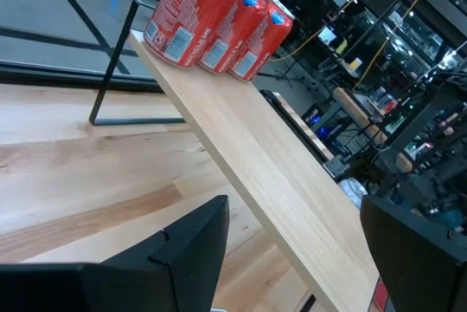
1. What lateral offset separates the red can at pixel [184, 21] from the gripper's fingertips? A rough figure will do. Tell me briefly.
Maybe 10 centimetres to the left.
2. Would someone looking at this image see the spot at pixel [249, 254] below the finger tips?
Yes.
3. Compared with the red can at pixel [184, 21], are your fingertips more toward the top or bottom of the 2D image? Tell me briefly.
The fingertips are nearer the bottom of the 2D image than the red can at pixel [184, 21].
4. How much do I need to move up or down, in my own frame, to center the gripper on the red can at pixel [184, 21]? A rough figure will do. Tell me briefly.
9 centimetres up in the tool frame.
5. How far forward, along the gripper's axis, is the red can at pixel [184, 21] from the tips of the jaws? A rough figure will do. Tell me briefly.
24 centimetres from the fingertips.
